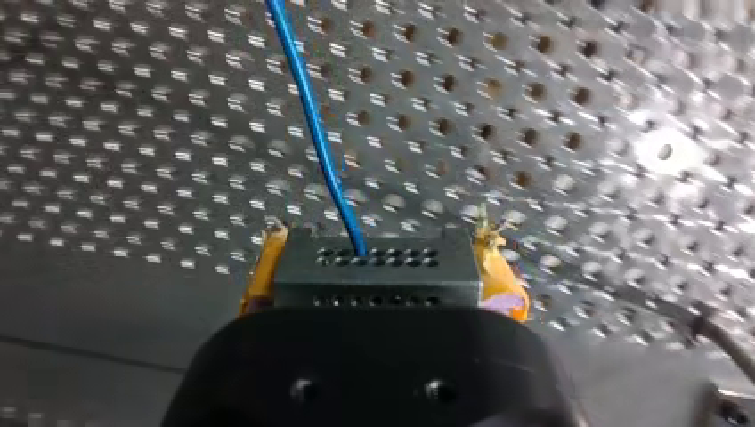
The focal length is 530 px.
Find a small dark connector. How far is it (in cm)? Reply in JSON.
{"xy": [374, 267], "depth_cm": 11.5}
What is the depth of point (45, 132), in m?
0.29
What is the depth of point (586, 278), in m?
0.27
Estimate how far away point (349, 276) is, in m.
0.11
